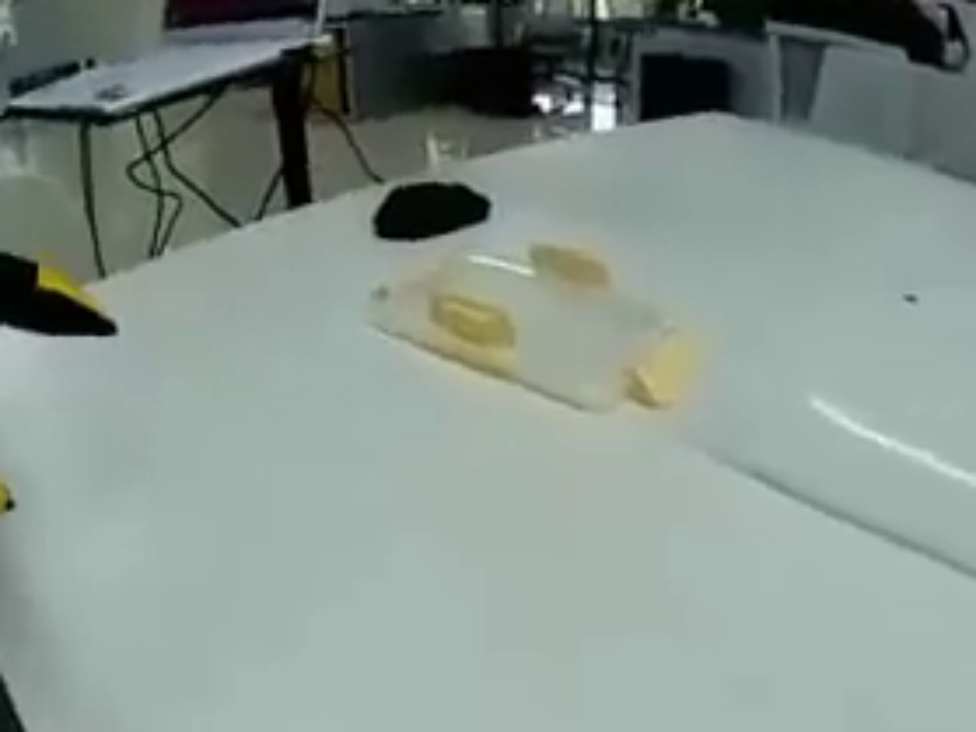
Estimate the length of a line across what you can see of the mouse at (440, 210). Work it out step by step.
Real span ≈ 9.7 cm
Edges: (376, 210), (491, 210)
Span in pixels = 491 − 376 = 115 px
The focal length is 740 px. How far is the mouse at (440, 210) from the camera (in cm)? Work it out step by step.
Depth = focal length × real span ÷ span in pixels = 740 × 9.7 ÷ 115 = 62.4 cm
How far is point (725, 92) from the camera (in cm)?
342.1
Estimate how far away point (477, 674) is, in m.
0.238
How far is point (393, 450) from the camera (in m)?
0.344
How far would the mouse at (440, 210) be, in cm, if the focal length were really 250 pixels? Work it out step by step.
Depth = focal length × real span ÷ span in pixels = 250 × 9.7 ÷ 115 = 21.1 cm
